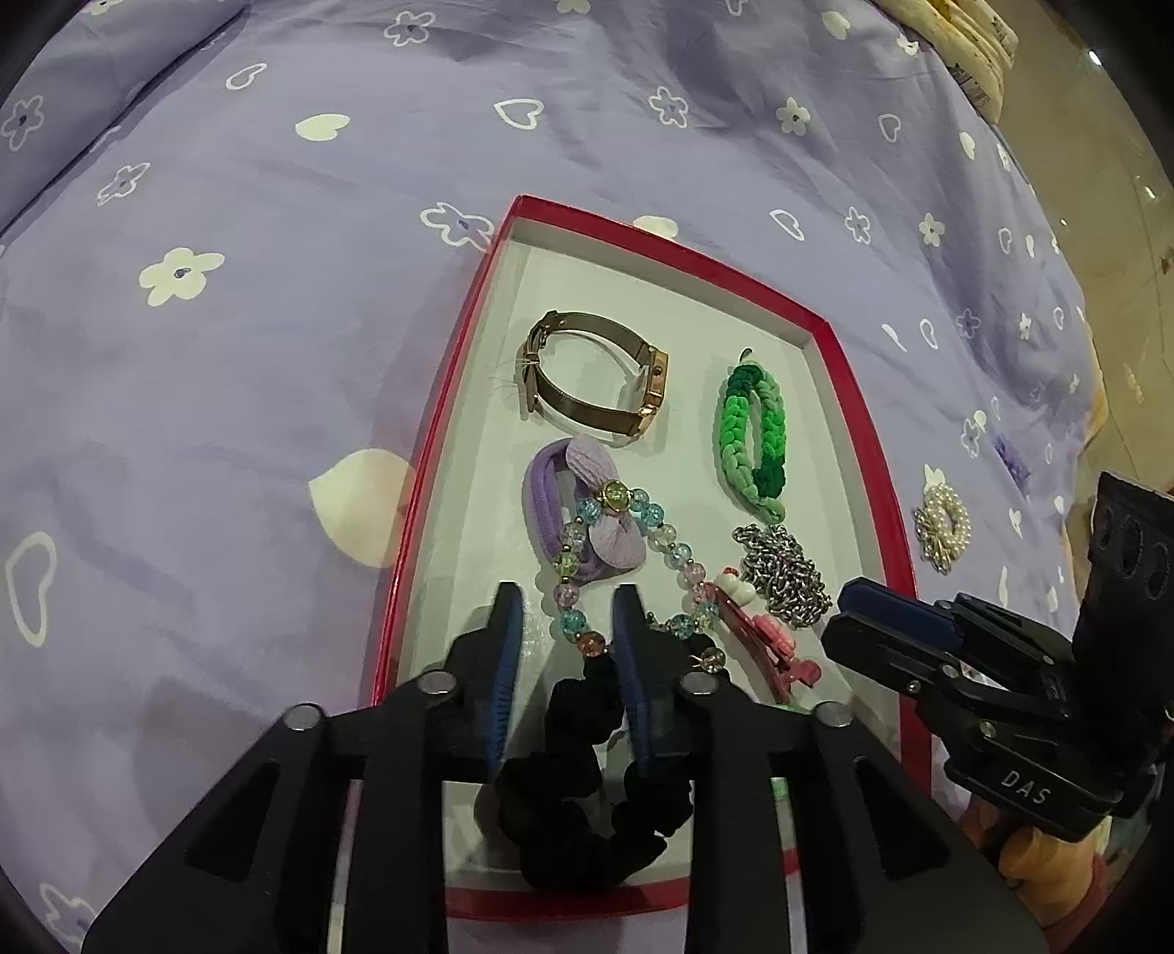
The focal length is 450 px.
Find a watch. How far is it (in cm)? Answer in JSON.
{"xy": [605, 419], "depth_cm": 17.1}
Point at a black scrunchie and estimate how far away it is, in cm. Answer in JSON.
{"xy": [564, 856], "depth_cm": 8.8}
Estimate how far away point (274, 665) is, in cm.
9.9
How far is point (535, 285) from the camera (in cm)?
20.7
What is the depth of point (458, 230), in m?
0.199
